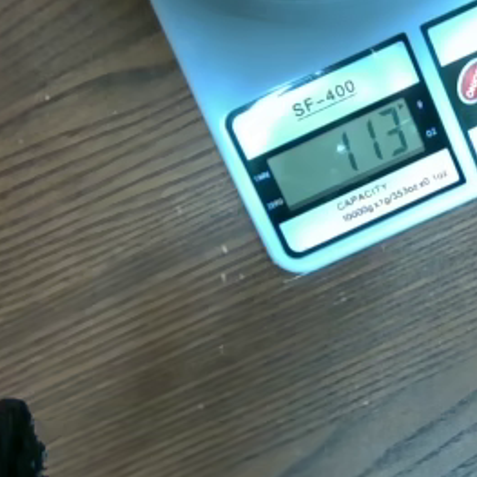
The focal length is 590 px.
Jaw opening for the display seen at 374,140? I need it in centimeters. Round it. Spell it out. two centimetres
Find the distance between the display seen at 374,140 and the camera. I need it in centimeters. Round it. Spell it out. twenty-one centimetres
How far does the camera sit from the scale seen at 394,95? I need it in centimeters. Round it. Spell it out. twenty centimetres
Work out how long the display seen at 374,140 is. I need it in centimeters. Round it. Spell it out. five centimetres
